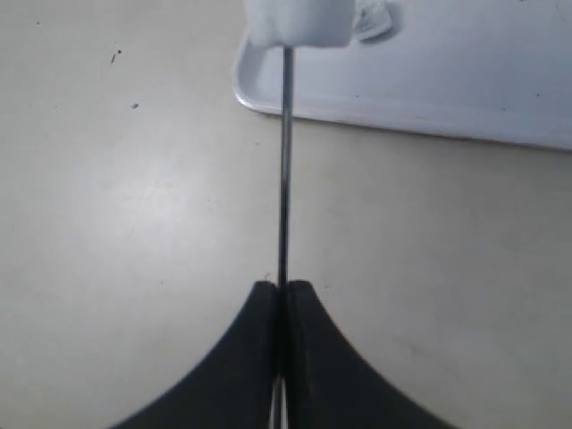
From where the picture was taken, point 312,170 is about 26.8 cm away.
From where the picture was taken, point 302,285 is about 11.3 cm away.
Point 509,316 and point 200,147 sit about 21.5 cm from each other.
Between point 465,282 and point 200,147, the greater distance from the camera belongs to point 200,147.
Comparing point 526,258 with point 16,85, the object at greater depth is point 16,85.
From the lens, point 509,316 is about 20.1 cm away.
